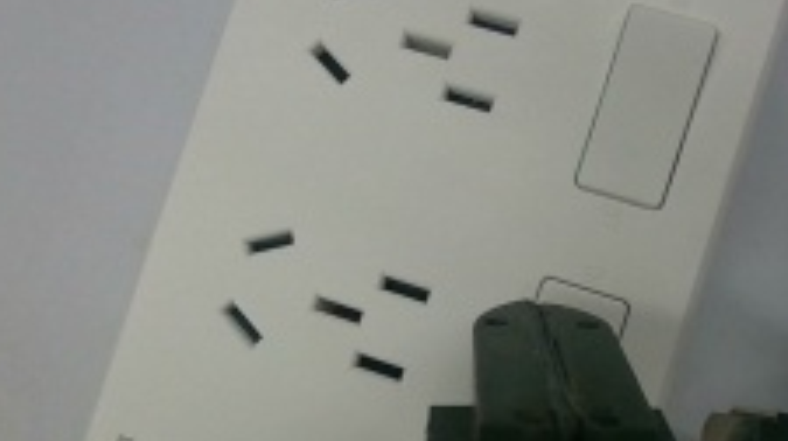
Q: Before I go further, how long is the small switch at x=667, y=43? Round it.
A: approx. 0.03 meters
